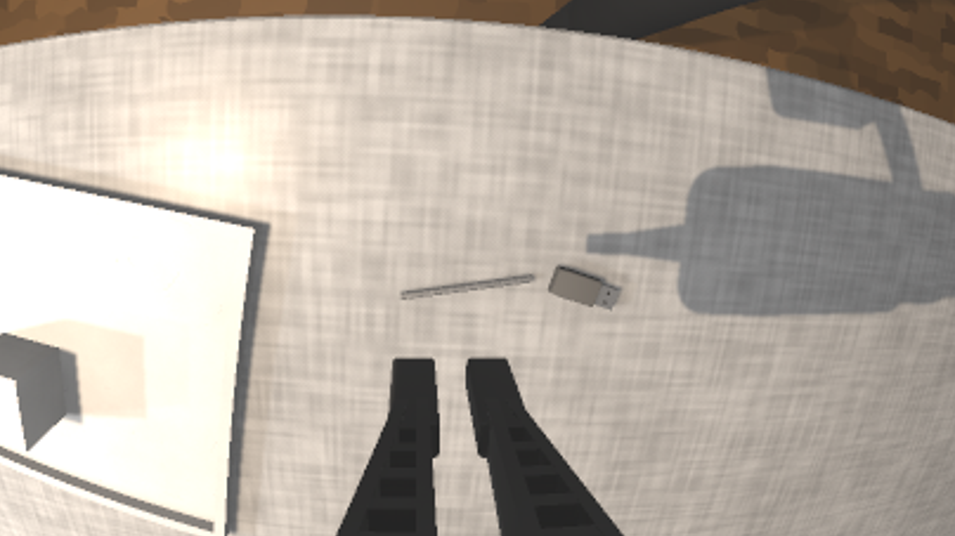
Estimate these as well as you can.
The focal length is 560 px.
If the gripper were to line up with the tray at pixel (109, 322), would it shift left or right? Left, judging by the image.
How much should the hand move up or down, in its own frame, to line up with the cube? That's 7.0 cm down, gripper frame.
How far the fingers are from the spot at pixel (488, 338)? Around 16.3 cm to the spot at pixel (488, 338).
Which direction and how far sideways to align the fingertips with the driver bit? Roughly 1.8 cm right.
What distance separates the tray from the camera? Approximately 30.2 cm.
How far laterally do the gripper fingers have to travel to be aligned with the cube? 24.3 cm left, roughly.
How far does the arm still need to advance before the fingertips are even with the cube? The cube: 10.1 cm.
